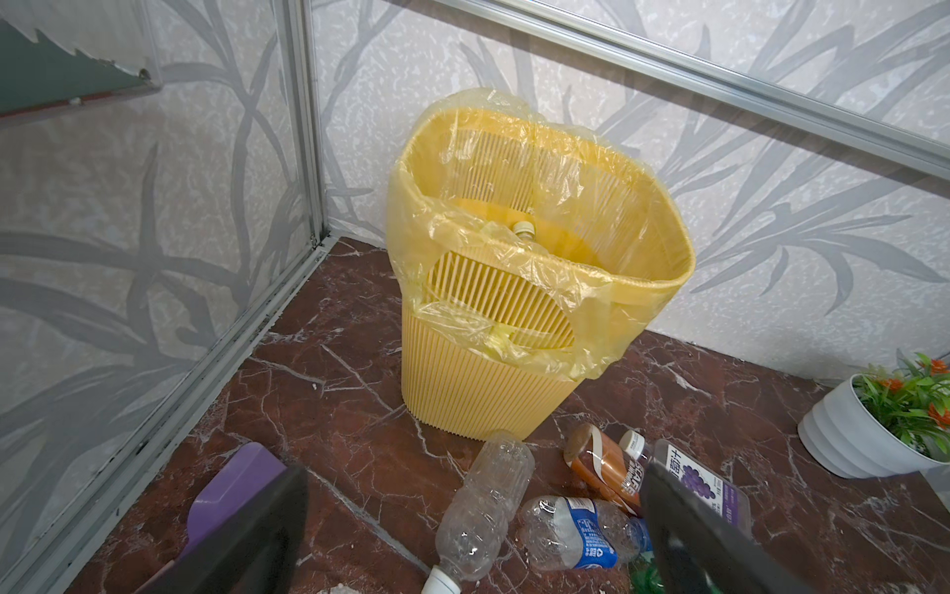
If the image were flipped top to bottom before planning, on which side, left or right, would the white cap @ (631,442) appear?
right
Viewed in portrait after an anticlockwise quarter-turn, does the white cap @ (631,442) lie toward the bottom or top?
top
